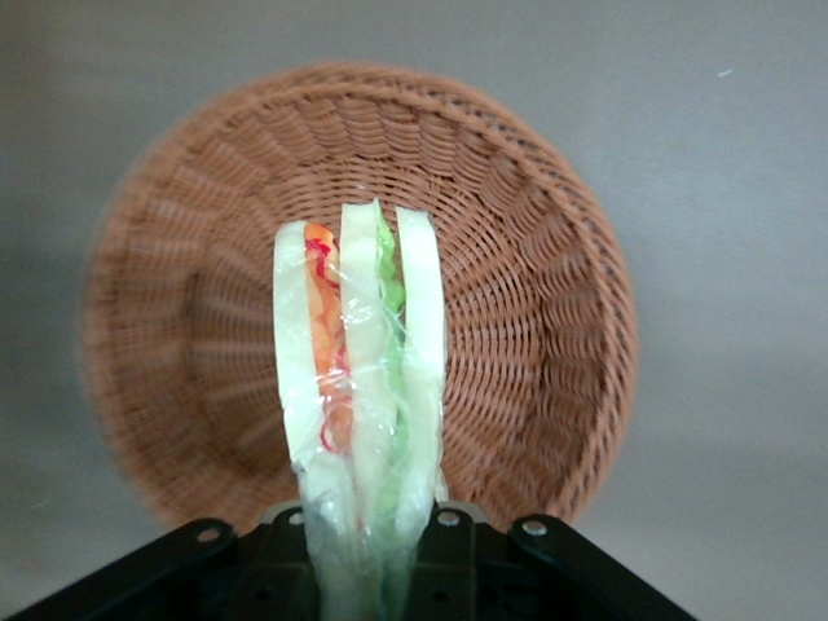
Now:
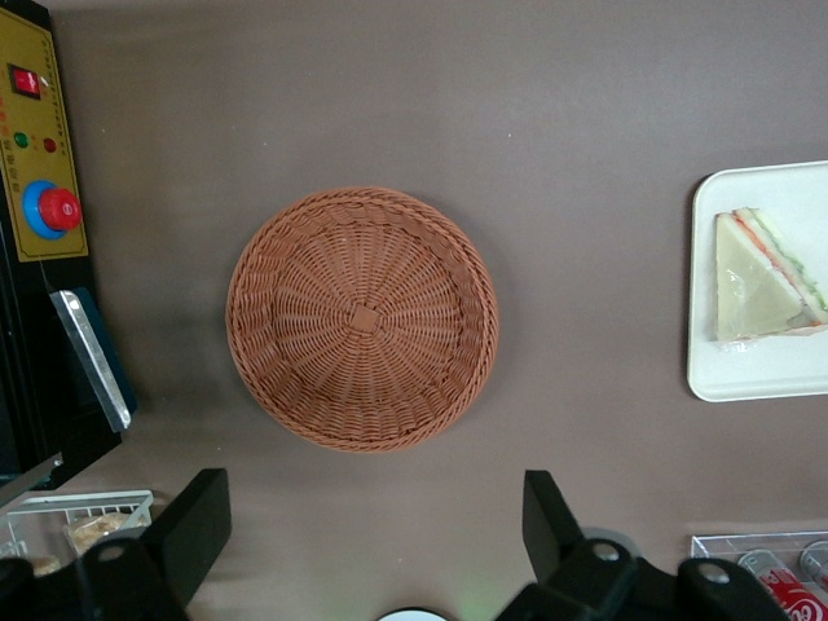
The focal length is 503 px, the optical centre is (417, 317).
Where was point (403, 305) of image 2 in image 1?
hidden
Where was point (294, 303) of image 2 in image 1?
[238, 283]
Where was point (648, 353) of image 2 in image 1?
out of view
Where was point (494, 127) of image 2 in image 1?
[701, 49]
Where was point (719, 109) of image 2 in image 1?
out of view
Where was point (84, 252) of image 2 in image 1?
out of view
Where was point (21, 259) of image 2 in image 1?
out of view
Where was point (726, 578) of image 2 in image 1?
on the gripper
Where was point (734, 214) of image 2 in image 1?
out of view
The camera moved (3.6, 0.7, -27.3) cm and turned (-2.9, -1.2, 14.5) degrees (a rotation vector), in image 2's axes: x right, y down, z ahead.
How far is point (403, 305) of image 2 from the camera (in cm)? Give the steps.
In image 1: hidden, so can't triangulate
Estimated depth ≈ 57.0 cm
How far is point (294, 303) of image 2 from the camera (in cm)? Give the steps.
In image 1: (238, 283)
Lens distortion: small
Without the rotation = (238, 283) rotated by (2.9, 1.2, -14.5) degrees = (243, 302)
Disparity in x = 243 − 294 = -51 px
Pixels from centre = 243 − 417 = -174 px
Depth = (focal length × move right − pixels from centre × move ahead) / disparity = (503 × 3.6 − (-174) × (-27.3)) / (-51) = (1810.8 − 4750.2) / (-51) = -2939.4 / (-51) = 57.6 cm
